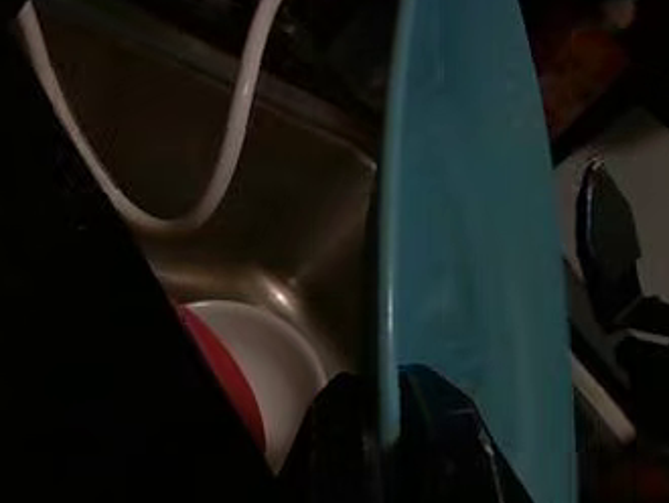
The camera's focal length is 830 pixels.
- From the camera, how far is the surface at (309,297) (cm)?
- About 78 centimetres.
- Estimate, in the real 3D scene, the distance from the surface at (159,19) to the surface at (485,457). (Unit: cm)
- About 51 centimetres.
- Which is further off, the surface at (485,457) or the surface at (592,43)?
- The surface at (592,43).
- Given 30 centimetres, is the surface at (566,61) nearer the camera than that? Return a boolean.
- False
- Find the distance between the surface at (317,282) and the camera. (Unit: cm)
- About 78 centimetres.
